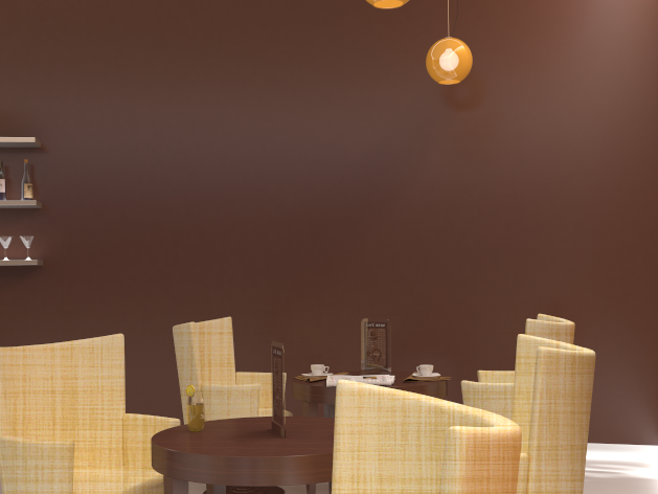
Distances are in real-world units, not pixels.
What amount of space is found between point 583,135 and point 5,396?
4.32 metres

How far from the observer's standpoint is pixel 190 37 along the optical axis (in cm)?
689

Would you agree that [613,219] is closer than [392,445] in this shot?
No

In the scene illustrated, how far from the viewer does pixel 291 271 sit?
677 centimetres

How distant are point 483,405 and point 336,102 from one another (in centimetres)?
274

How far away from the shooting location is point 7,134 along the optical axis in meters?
6.78

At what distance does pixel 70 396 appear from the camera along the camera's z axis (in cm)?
388

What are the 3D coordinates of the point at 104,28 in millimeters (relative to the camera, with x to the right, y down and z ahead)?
(-1657, -1603, 6886)

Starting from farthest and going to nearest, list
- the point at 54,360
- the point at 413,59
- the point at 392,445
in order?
the point at 413,59 → the point at 54,360 → the point at 392,445

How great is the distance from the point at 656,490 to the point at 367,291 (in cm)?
237

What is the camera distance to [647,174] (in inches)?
247

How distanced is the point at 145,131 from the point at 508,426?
573 centimetres

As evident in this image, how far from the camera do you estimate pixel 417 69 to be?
6670 millimetres

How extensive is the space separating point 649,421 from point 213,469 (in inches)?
163

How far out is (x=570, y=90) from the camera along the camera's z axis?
252 inches

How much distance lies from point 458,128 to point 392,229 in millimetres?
846

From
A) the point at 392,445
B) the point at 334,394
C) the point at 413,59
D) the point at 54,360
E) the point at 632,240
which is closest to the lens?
the point at 392,445

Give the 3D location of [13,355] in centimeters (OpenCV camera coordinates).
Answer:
(-127, 43, 368)

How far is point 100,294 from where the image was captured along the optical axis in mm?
6809

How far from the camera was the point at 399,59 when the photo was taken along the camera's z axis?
6.70 metres

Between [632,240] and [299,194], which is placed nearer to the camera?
[632,240]

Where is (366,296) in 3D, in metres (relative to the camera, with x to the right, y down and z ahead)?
(0.27, 0.36, 6.68)
